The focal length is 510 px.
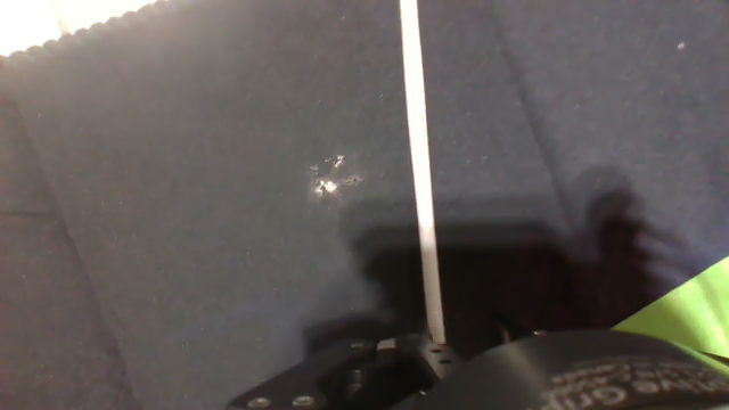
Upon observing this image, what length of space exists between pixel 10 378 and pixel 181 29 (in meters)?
0.184

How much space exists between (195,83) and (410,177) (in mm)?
112

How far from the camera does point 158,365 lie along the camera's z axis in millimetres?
245

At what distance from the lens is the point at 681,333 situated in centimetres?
25.1

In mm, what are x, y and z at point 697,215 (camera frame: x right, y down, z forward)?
(159, 4, 253)

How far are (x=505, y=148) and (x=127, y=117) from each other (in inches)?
7.13

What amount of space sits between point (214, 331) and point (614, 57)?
233mm

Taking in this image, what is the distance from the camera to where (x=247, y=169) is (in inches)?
9.70

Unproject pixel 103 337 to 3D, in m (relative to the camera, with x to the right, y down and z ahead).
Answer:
(-0.127, 0.062, 0.244)

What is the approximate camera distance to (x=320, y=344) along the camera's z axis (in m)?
0.247

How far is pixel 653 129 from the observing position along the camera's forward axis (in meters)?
0.252

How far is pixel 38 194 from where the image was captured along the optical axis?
244mm

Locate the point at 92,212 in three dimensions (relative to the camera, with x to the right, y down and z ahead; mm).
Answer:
(-132, 2, 245)

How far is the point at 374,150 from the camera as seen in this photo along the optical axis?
248mm

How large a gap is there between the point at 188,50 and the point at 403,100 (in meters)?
0.105

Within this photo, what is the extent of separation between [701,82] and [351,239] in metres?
0.187

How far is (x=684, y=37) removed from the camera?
252 mm

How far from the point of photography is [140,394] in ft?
0.804
